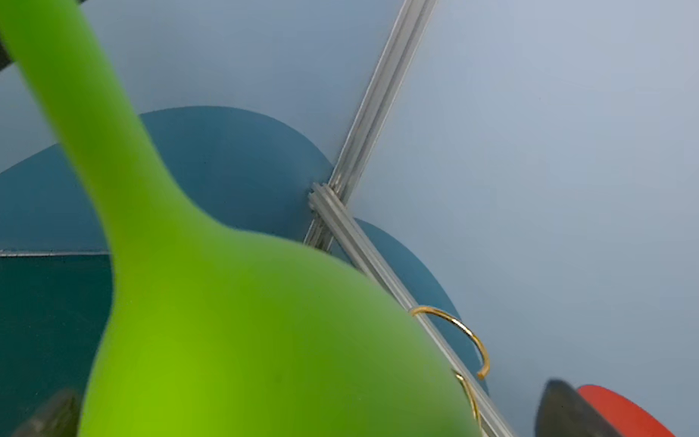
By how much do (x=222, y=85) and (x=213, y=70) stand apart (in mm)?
26

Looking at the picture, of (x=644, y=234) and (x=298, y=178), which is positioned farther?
(x=298, y=178)

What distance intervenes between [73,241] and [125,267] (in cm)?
69.3

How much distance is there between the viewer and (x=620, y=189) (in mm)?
564

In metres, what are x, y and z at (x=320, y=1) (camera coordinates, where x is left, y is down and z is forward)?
(0.041, -0.291, 0.689)

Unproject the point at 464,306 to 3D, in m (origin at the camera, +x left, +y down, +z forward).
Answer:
(-0.147, 0.099, 0.718)

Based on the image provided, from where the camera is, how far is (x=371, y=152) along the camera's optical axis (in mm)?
861

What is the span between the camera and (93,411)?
7.6 cm

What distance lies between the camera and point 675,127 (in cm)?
52.1

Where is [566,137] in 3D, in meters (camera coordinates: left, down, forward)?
(-0.245, -0.092, 0.604)

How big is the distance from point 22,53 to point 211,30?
25.14 inches

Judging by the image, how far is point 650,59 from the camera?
0.53 m

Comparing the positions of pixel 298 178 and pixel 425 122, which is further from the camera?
pixel 298 178

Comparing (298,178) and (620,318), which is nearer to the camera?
(620,318)

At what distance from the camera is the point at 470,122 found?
70.4 cm

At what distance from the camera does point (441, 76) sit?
29.31 inches

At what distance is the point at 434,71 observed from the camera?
75.4cm

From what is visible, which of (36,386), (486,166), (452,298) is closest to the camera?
(36,386)

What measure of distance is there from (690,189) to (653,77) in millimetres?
109

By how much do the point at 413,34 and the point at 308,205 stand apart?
0.32m

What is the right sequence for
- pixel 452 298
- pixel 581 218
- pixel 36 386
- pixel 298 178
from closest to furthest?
pixel 36 386
pixel 581 218
pixel 452 298
pixel 298 178

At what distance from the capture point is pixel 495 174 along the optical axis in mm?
678

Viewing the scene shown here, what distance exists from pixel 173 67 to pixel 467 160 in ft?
1.36
